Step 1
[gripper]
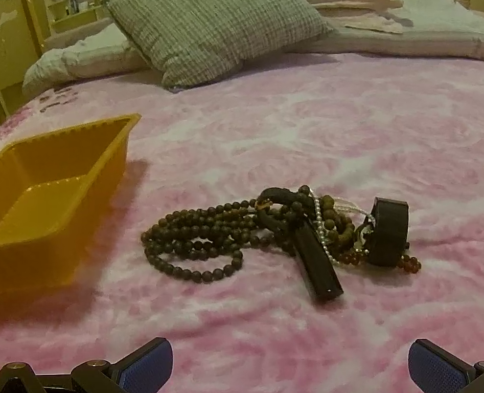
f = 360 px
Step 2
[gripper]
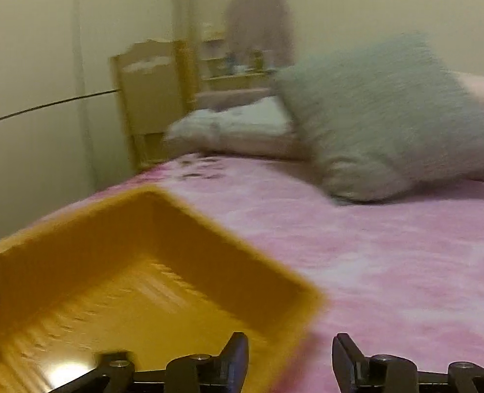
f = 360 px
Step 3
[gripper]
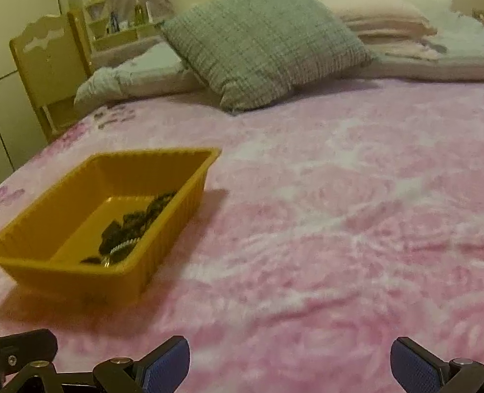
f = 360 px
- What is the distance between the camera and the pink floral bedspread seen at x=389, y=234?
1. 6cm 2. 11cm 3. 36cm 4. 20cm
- 3
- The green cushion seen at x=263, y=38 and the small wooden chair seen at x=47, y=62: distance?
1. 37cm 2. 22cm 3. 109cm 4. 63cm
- 3
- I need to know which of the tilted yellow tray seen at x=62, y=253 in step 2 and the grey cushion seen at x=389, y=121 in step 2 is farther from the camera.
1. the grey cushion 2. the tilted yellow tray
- 1
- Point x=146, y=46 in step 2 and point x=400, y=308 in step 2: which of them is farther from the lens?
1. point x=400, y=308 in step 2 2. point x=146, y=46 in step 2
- 2
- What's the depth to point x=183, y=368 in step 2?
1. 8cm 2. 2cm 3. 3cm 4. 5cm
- 1
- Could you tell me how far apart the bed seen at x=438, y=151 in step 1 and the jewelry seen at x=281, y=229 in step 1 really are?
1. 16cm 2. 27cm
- 2
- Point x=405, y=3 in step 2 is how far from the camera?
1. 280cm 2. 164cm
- 2
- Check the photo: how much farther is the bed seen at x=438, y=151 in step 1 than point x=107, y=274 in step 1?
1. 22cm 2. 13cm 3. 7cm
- 2
